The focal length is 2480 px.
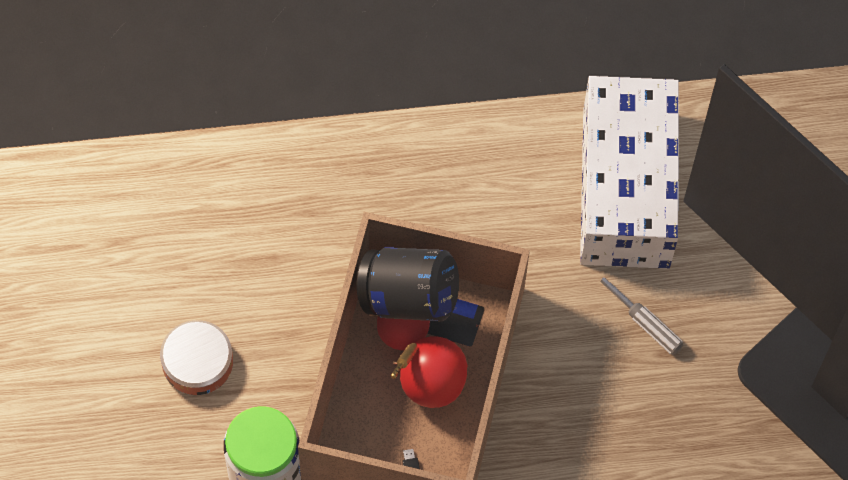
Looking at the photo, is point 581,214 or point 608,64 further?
point 608,64

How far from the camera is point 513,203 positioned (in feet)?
10.013

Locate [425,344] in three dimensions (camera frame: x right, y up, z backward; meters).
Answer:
(0.002, -0.122, -2.892)

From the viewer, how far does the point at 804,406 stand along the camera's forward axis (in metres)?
2.942

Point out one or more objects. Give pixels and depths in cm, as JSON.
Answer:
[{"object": "box", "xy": [630, 172], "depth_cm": 296.6}]

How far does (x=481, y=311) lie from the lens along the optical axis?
2.991 m

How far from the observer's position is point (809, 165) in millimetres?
2621

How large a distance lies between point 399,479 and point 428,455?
111mm

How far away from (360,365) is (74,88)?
111.4 cm

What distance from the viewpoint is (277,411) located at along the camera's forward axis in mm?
2818

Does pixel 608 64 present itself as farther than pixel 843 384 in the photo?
Yes

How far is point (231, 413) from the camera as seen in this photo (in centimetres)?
293.9

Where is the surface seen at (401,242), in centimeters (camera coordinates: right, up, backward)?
(-2.7, -0.3, -295.0)

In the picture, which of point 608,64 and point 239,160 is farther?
point 608,64

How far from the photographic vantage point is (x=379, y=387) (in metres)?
2.951

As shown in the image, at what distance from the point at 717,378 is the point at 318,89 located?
3.741 ft

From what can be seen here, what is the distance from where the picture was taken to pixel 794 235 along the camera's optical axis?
2768mm

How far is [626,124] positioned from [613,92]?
45mm
